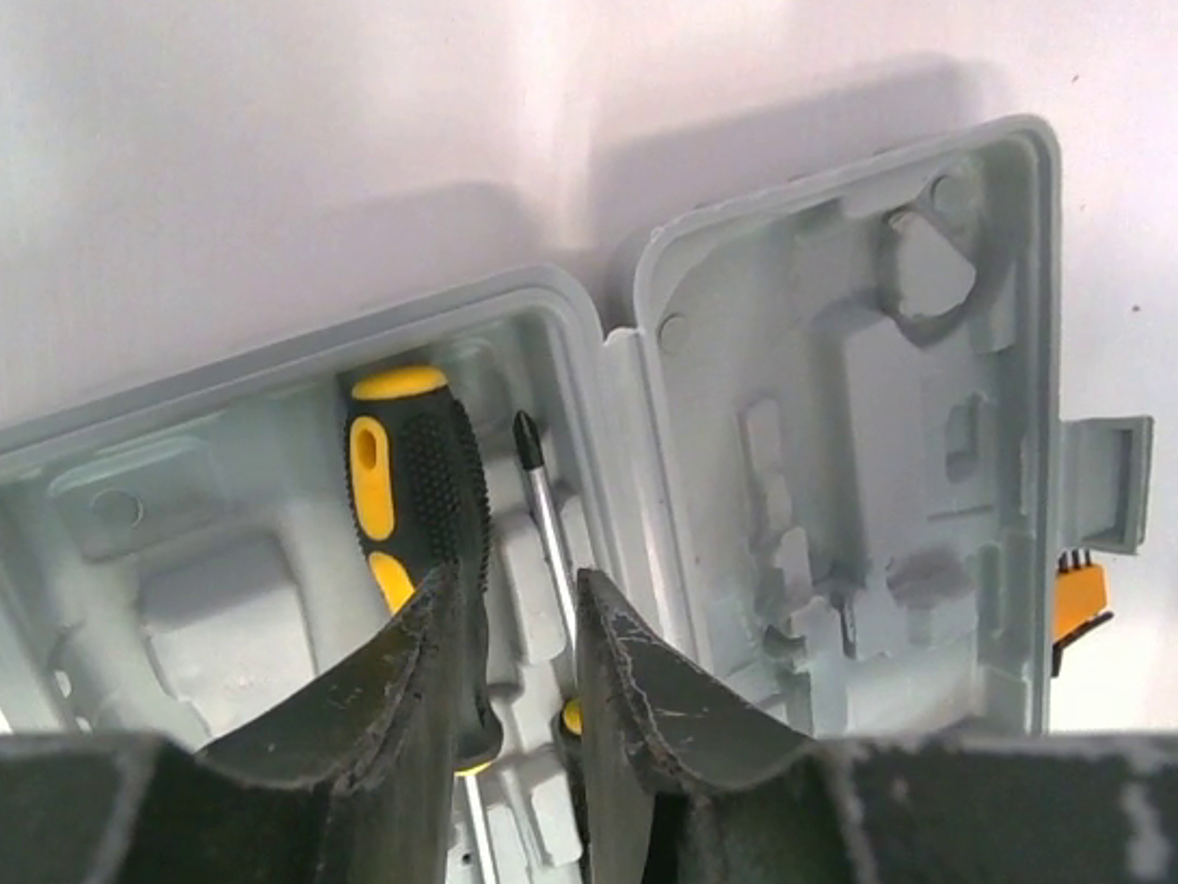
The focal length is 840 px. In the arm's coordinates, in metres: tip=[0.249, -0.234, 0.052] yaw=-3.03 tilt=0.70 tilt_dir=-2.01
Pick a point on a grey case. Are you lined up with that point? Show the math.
Grey case: at (850, 530)
Spot straight below the gripper: (481, 559)
Error right in the picture ~ 0.107 m
Error up in the picture ~ -0.014 m (measured in the arm's xy plane; from this camera angle, the point appears above the landing spot)
Picture right, in the arm's axes = (cos(yaw), sin(yaw)) = (cos(-3.03), sin(-3.03)) = (-0.994, -0.111)
Picture up, in the arm's axes = (-sin(yaw), cos(yaw)) = (0.111, -0.994)
Move = error right * picture right + error up * picture up = 0.107 * (-0.994, -0.111) + (-0.014) * (0.111, -0.994) = (-0.108, 0.002) m
Goal = tip + move = (0.249, -0.234) + (-0.108, 0.002) = (0.141, -0.232) m
Length of the move = sqrt((-0.108)**2 + 0.002**2) = 0.108 m
Lined up (within 0.02 m)? 0.108 >= 0.02, so no
